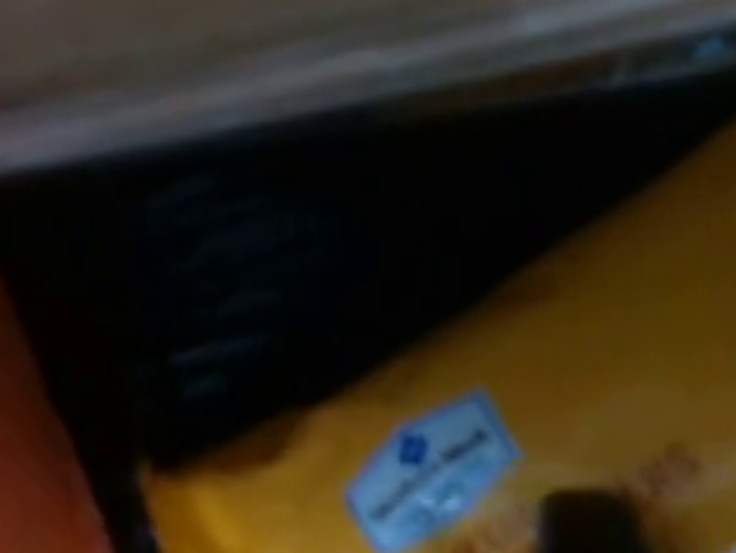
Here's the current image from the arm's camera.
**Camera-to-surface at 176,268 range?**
approx. 148 millimeters

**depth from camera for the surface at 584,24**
approx. 147 millimeters

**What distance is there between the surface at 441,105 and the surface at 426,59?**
approx. 5 millimeters

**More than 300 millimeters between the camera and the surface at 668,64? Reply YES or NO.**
NO

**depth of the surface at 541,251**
approx. 148 millimeters

